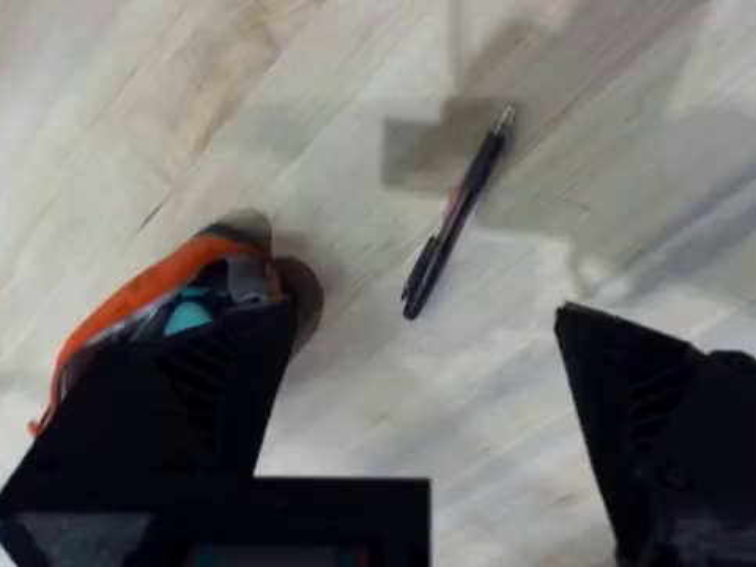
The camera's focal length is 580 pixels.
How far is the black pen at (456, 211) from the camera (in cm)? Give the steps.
Real size ≈ 14.1 cm
Edges: (403, 315), (511, 106)
Size in pixels = √((511 − 403)² + (315 − 106)²) = 235 px
Distance = focal length × real size ÷ size in pixels = 580 × 14.1 ÷ 235 = 34.8 cm
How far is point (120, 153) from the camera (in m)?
0.378
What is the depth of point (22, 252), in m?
0.429
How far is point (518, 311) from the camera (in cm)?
35.8
